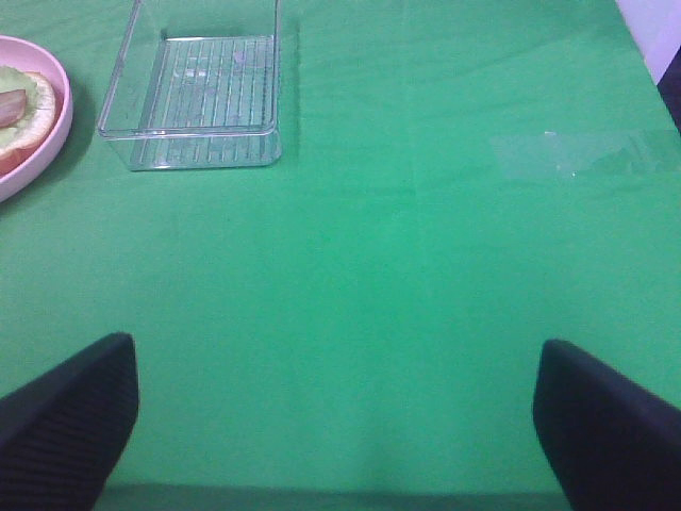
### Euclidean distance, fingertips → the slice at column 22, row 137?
40.8 centimeters

